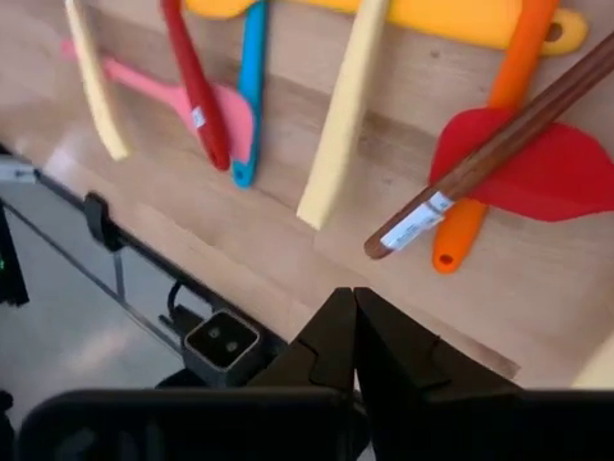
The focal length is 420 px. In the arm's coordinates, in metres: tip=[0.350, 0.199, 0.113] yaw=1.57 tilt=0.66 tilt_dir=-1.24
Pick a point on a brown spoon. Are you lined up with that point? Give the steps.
Brown spoon: at (440, 199)
Going straight down, the gripper lands at: (462, 191)
Gap right in the picture ≈ -0.007 m
Gap up in the picture ≈ -0.005 m
Picture right, in the arm's axes = (cos(yaw), sin(yaw)) = (cos(1.57), sin(1.57)) = (0.001, 1.000)
Picture up, in the arm's axes = (-sin(yaw), cos(yaw)) = (-1.000, 0.001)
Move = gap right * picture right + gap up * picture up = -0.007 * (0.001, 1.000) + (-0.005) * (-1.000, 0.001) = (0.005, -0.007) m
Target = tip + move = (0.350, 0.199) + (0.005, -0.007) = (0.355, 0.192) m
Distance to move = sqrt(0.005^2 + (-0.007)^2) = 0.009 m
Lined up (within 0.02 m)? 0.009 < 0.02, so yes
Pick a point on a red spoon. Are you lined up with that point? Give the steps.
Red spoon: at (559, 183)
Going straight down, the gripper lands at: (462, 191)
Gap right in the picture ≈ 0.031 m
Gap up in the picture ≈ 0.008 m
Picture right, in the arm's axes = (cos(yaw), sin(yaw)) = (cos(1.57), sin(1.57)) = (0.001, 1.000)
Picture up, in the arm's axes = (-sin(yaw), cos(yaw)) = (-1.000, 0.001)
Move = gap right * picture right + gap up * picture up = 0.031 * (0.001, 1.000) + 0.008 * (-1.000, 0.001) = (-0.008, 0.031) m
Target = tip + move = (0.350, 0.199) + (-0.008, 0.031) = (0.342, 0.230) m
Distance to move = sqrt((-0.008)^2 + 0.031^2) = 0.032 m
Lined up (within 0.02 m)? 0.032 >= 0.02, so no
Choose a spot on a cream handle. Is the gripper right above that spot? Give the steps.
Cream handle: at (347, 110)
Going straight down, the gripper lands at: (462, 191)
Gap right in the picture ≈ -0.058 m
Gap up in the picture ≈ 0.022 m
Picture right, in the arm's axes = (cos(yaw), sin(yaw)) = (cos(1.57), sin(1.57)) = (0.001, 1.000)
Picture up, in the arm's axes = (-sin(yaw), cos(yaw)) = (-1.000, 0.001)
Move = gap right * picture right + gap up * picture up = -0.058 * (0.001, 1.000) + 0.022 * (-1.000, 0.001) = (-0.022, -0.058) m
Target = tip + move = (0.350, 0.199) + (-0.022, -0.058) = (0.328, 0.141) m
Distance to move = sqrt((-0.022)^2 + (-0.058)^2) = 0.062 m
Lined up (within 0.02 m)? 0.062 >= 0.02, so no
